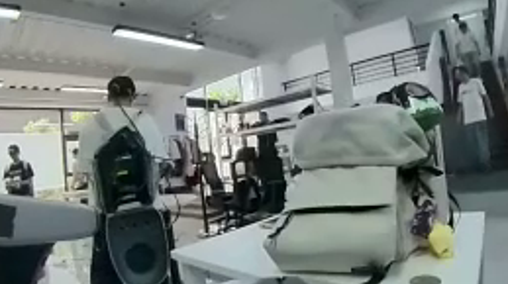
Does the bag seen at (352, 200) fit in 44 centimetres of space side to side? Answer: Yes
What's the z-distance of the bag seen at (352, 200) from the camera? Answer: 56.4 centimetres
